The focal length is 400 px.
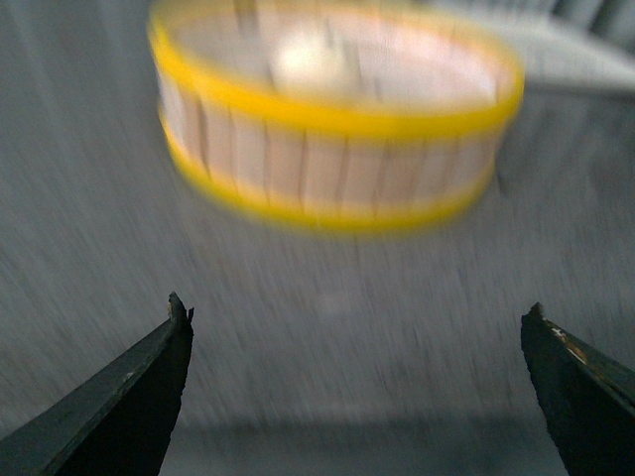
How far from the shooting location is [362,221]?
208mm

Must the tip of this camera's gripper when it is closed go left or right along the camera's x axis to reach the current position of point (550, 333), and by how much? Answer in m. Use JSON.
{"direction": "right", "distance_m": 0.044}

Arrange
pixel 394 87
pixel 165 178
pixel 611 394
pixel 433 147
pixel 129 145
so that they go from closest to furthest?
pixel 611 394 → pixel 433 147 → pixel 165 178 → pixel 129 145 → pixel 394 87

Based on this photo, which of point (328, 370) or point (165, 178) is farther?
point (165, 178)

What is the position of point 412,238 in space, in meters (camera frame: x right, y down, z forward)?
(0.050, -0.003, 0.210)

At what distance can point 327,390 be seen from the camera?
0.496ft

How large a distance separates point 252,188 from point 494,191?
152 mm

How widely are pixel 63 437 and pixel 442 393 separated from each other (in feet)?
0.439

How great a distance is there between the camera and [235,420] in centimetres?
14.1

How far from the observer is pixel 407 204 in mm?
207

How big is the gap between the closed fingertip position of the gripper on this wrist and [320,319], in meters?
0.069

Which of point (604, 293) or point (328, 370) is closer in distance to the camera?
point (328, 370)

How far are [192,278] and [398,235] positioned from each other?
0.346 ft

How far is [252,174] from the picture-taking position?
0.655 feet

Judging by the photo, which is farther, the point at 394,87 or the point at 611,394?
the point at 394,87

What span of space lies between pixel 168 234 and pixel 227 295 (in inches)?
1.88

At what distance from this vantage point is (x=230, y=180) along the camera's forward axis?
0.685ft

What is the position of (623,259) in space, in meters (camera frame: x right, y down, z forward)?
(0.176, 0.009, 0.225)

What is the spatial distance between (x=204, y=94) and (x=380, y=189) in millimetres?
94

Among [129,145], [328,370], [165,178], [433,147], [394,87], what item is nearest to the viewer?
[328,370]

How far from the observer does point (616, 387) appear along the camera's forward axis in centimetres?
7.2

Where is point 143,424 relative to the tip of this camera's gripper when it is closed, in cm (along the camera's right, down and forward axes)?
(-4.3, 1.4, -2.5)

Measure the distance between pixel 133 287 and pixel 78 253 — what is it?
34 millimetres

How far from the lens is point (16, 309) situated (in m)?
0.155

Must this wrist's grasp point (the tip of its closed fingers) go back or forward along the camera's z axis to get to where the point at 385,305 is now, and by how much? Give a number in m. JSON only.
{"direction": "forward", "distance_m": 0.077}

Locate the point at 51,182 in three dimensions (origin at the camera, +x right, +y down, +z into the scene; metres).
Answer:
(-0.143, -0.033, 0.211)

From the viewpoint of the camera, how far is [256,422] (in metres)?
0.142
